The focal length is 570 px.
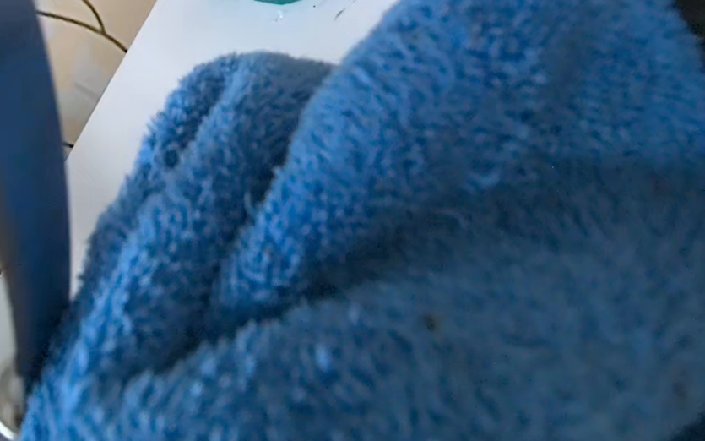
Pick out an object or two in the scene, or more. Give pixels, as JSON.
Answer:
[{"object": "blue rag", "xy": [426, 271]}]

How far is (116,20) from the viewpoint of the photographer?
0.642m

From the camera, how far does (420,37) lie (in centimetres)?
7.3

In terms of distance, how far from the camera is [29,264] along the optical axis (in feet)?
0.216

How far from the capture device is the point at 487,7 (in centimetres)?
7.3

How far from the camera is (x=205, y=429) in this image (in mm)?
61

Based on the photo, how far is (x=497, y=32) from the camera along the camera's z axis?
2.87 inches

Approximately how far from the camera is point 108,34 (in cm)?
64.3
